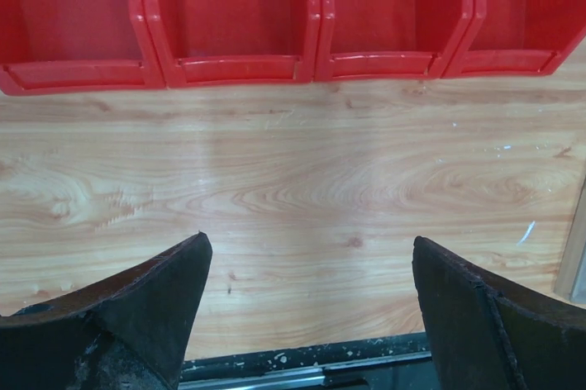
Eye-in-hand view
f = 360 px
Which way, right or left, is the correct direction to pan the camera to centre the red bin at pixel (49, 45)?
left
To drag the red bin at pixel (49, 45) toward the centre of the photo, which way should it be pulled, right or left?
right
